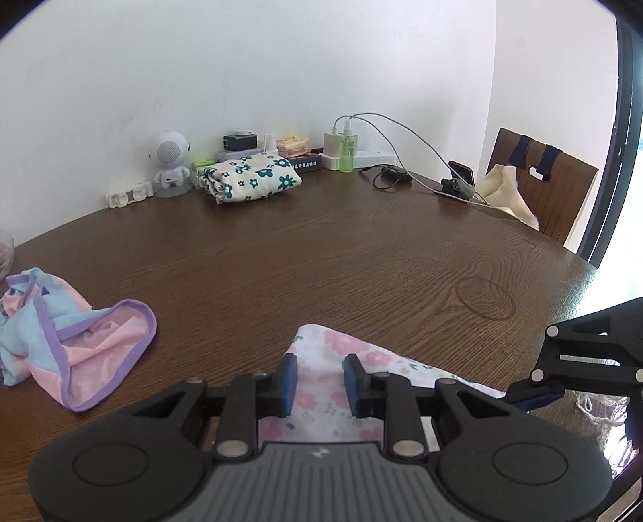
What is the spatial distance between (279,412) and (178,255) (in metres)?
0.30

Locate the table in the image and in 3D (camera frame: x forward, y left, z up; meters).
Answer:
(361, 257), at (0.348, -0.047, 0.038)

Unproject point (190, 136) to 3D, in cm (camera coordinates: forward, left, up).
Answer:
(53.2, 28.0, 32.8)

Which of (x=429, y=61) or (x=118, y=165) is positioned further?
(x=429, y=61)

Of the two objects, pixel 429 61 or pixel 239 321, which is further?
pixel 429 61

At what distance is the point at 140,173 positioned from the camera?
511 mm

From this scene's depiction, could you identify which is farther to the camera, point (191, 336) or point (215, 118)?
point (215, 118)

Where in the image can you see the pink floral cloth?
[321, 386]

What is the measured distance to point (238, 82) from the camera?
0.52 m

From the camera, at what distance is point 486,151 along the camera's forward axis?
111.8 centimetres

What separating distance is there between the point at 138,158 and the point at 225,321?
481 mm

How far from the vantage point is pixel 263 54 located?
0.50 m

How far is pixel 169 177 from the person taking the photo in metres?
0.51

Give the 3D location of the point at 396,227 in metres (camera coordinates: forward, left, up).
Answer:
(0.419, -0.109, 0.090)

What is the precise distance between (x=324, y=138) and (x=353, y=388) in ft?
2.21

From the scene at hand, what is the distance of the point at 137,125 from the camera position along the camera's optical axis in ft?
1.48

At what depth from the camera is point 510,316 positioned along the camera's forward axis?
0.895 feet

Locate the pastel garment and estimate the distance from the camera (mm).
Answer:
(72, 345), 199 mm

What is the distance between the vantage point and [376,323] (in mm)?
261

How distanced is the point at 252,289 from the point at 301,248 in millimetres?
94

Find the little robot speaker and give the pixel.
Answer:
(170,165)
